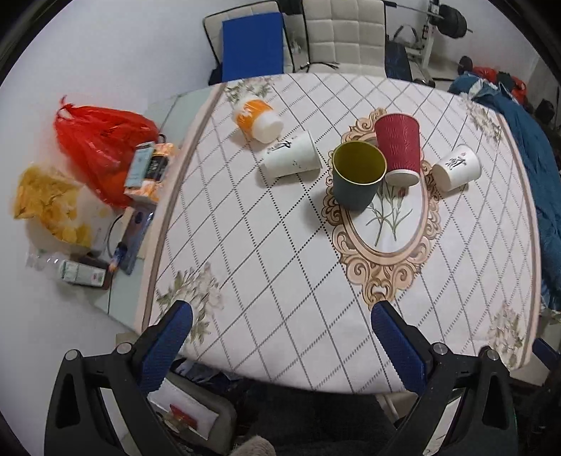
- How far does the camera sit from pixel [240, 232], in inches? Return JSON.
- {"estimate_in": 15.0}
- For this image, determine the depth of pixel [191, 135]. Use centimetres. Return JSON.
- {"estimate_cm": 49.1}
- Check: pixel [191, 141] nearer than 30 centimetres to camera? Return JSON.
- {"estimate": false}
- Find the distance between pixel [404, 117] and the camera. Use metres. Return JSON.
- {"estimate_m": 0.293}
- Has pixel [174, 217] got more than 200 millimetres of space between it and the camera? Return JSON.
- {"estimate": true}
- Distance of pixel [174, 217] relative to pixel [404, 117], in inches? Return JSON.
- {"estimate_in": 19.0}
